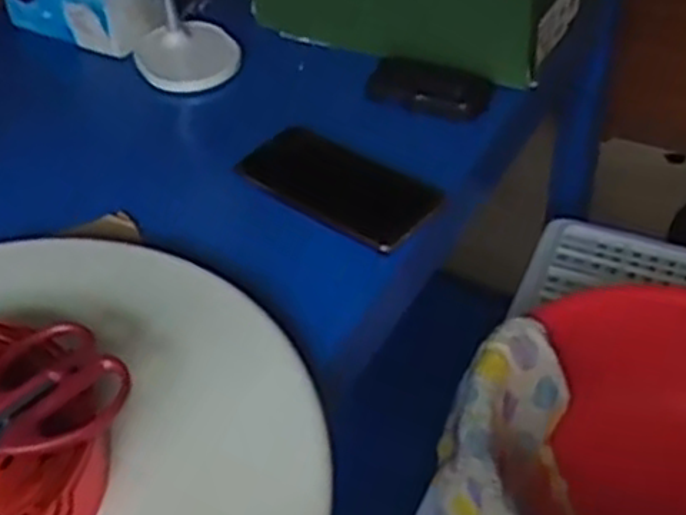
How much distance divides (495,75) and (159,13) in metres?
0.352

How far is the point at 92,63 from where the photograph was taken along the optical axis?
0.988 m

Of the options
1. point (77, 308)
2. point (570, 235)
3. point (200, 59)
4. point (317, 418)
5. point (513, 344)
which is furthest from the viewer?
point (570, 235)

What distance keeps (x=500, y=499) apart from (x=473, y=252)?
71.7cm

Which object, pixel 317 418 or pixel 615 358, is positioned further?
pixel 615 358

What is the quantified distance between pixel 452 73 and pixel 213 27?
10.82 inches

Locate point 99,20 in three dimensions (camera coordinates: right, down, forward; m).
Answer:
(-0.249, -0.242, 0.912)

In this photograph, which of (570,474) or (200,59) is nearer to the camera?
(570,474)

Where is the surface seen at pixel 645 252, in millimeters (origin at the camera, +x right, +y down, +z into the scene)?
(319, -7, 1010)

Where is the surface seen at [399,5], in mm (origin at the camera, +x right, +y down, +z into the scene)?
(53, -238, 862)

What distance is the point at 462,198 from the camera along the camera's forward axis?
1.055 m

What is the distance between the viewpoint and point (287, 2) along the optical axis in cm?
94.6

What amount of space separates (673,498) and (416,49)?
0.470 m

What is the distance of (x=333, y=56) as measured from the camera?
2.919ft

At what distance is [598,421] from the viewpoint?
81.2 cm

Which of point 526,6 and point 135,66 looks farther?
point 135,66

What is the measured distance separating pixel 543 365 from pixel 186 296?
12.78 inches

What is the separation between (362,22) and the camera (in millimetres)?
914

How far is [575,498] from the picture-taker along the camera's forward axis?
2.619 feet

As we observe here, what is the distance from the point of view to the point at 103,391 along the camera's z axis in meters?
0.510

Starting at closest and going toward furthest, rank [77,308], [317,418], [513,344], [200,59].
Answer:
1. [317,418]
2. [77,308]
3. [513,344]
4. [200,59]

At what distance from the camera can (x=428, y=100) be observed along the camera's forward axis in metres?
0.816

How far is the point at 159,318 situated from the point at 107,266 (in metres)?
0.059
